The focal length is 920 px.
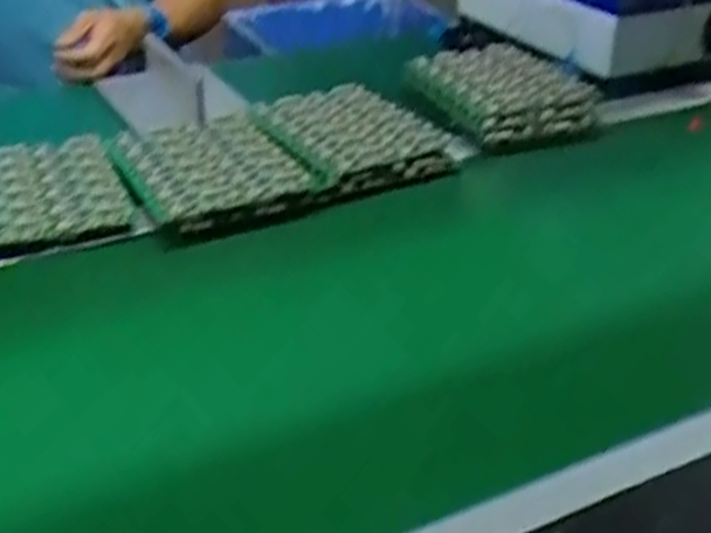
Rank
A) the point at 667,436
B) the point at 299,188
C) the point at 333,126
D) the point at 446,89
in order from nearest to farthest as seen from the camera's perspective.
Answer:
the point at 667,436 → the point at 299,188 → the point at 333,126 → the point at 446,89

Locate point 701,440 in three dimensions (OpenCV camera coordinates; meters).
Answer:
(0.241, 0.121, 0.650)

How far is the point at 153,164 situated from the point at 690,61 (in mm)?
706

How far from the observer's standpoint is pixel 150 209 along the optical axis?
0.825 meters

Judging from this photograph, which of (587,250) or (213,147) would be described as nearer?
(213,147)

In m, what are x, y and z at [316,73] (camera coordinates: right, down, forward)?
(-0.077, -0.379, 1.796)

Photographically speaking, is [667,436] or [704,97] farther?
[704,97]

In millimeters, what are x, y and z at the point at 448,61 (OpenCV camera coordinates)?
(110, -243, 1093)

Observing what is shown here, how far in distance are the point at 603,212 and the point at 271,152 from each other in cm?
73.8

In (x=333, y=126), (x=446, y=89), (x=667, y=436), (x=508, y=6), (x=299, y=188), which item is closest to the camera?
(x=667, y=436)

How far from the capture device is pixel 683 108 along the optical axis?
1.264 m

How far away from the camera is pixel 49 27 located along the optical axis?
50.90 inches

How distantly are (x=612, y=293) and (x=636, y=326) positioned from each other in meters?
0.164

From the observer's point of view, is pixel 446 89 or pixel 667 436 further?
pixel 446 89

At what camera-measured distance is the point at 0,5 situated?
1283 mm

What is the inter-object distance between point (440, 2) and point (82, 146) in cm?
120.3

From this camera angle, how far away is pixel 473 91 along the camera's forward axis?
3.387 ft

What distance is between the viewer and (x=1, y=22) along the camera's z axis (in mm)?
1296

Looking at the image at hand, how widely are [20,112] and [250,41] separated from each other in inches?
33.39

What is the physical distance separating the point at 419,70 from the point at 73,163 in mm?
438

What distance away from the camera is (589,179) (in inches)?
56.11

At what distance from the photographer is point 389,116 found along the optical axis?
98.1 cm

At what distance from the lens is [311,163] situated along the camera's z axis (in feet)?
2.988
